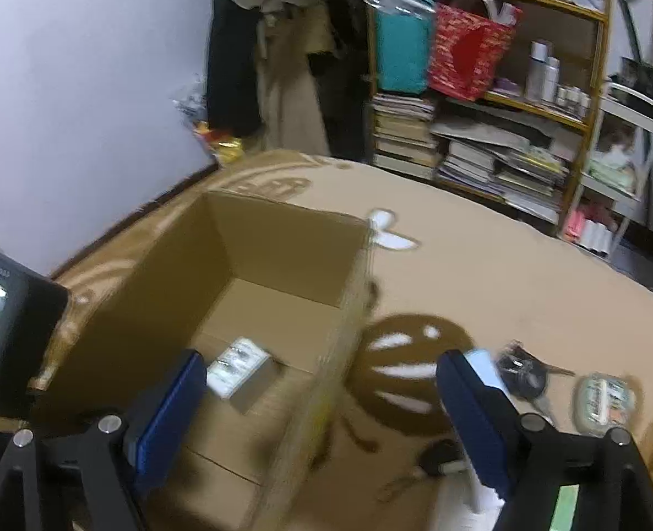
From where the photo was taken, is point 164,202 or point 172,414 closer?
point 172,414

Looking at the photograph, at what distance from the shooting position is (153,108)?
38.59 inches

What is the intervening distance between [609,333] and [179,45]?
1338mm

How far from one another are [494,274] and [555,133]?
785 mm

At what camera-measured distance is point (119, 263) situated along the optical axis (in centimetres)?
39.3

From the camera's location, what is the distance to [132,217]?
1.11m

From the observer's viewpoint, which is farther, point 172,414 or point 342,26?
point 342,26

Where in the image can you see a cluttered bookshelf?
(499, 117)

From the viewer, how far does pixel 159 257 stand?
0.22m

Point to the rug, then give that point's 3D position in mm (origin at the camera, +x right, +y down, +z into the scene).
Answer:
[488, 271], at (171, 7, 332)

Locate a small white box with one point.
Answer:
(237, 373)

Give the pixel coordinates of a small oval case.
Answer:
[603, 401]

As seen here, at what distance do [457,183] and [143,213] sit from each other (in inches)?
44.03

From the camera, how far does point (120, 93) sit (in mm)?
862

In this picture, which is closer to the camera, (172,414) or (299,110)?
(172,414)

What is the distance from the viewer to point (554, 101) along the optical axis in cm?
74.8

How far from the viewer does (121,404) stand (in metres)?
0.20

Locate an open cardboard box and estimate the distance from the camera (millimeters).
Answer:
(168, 293), 242 millimeters

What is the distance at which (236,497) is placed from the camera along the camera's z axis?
0.19 meters

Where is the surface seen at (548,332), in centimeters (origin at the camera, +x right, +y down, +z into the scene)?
(21.3, 6.5, 27.1)

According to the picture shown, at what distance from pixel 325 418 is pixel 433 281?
0.17 meters

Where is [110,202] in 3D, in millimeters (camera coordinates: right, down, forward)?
(-771, -224, 1025)
